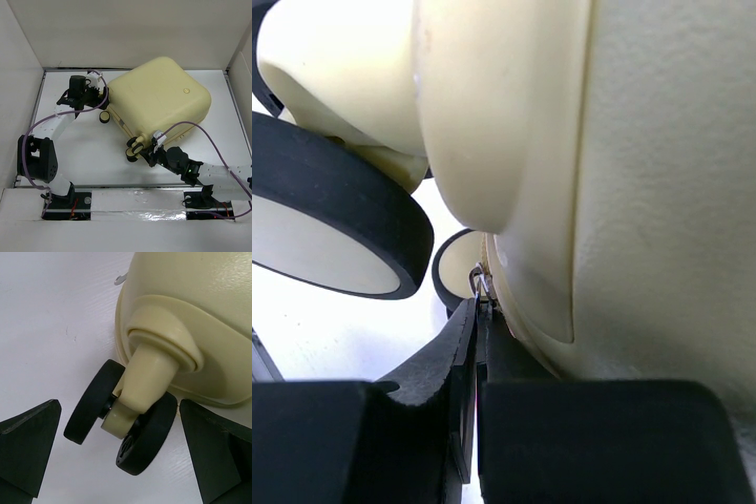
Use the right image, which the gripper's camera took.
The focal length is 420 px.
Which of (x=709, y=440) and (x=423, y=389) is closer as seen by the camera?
(x=709, y=440)

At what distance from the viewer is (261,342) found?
0.256 meters

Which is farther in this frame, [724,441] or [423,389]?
[423,389]

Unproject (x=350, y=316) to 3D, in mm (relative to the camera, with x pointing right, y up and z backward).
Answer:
(-94, -40, -251)

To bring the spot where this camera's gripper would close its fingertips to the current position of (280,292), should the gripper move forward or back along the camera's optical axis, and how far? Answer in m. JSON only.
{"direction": "forward", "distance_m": 0.118}

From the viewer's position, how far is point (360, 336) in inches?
9.64

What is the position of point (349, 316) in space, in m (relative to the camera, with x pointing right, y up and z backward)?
(-0.096, -0.040, -0.251)

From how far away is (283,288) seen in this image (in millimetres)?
267

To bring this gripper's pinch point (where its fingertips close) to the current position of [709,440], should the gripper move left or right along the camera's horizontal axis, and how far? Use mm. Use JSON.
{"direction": "right", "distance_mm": 23}

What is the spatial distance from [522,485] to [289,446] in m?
0.017

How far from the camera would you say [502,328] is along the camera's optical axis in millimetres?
113

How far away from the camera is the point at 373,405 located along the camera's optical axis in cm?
3.4

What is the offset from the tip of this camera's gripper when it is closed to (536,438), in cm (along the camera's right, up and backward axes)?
(1.0, 0.6, 11.9)

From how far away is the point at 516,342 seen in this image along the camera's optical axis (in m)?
0.102

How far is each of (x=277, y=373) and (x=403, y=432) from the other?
0.262 m

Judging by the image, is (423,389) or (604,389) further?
(423,389)

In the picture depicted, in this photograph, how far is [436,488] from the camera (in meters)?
0.062

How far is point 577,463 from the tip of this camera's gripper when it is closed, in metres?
0.121

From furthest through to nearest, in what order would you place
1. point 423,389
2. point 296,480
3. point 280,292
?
point 280,292 → point 423,389 → point 296,480

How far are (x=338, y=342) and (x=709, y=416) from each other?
9.71 inches

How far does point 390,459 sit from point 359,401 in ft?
0.038

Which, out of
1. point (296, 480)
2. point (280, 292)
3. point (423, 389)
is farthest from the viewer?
point (280, 292)

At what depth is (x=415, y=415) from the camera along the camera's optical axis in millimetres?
40

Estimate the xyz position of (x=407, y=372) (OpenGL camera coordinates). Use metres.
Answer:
(-0.020, -0.024, -0.083)

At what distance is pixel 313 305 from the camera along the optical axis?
10.17 inches
